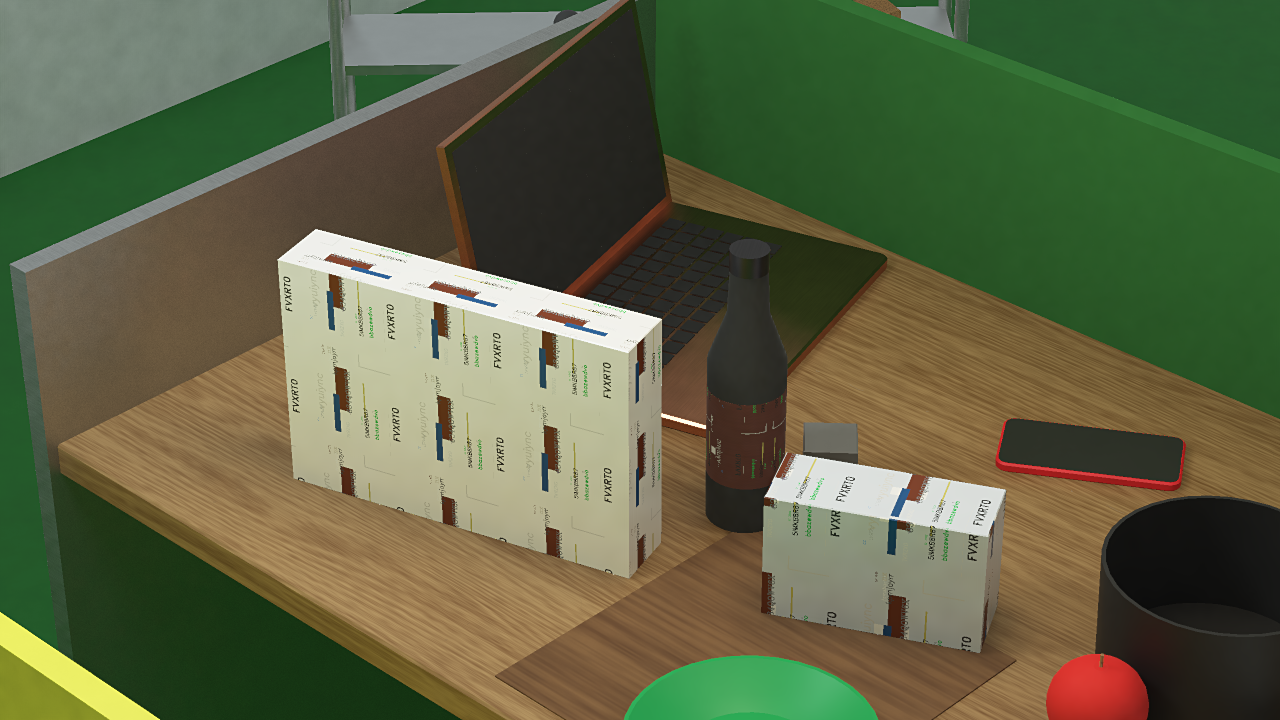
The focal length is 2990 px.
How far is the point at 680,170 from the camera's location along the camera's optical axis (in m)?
2.785

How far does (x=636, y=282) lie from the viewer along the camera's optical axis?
2.581m

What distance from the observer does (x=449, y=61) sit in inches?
153.94

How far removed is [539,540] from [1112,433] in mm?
477

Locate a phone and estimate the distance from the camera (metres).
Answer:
[1091,454], 2.358 metres

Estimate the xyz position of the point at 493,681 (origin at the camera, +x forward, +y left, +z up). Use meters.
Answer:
(2.123, 0.104, -0.228)

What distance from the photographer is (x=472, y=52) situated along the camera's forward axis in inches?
154.85

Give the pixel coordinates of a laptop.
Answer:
[615,219]

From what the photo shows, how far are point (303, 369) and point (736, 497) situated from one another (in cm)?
34.4

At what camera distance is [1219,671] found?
2.026 metres

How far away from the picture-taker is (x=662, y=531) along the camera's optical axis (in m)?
2.282

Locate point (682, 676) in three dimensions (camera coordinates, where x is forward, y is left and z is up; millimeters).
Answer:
(2089, -30, -221)

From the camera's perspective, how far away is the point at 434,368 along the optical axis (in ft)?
7.280

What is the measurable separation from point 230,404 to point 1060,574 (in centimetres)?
69.0

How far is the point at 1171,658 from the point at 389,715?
100.6cm

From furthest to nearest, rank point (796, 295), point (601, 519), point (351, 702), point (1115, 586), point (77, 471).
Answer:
1. point (351, 702)
2. point (796, 295)
3. point (77, 471)
4. point (601, 519)
5. point (1115, 586)

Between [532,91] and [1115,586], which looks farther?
[532,91]

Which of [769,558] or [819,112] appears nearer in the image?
[769,558]

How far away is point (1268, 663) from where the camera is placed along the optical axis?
2.023 metres
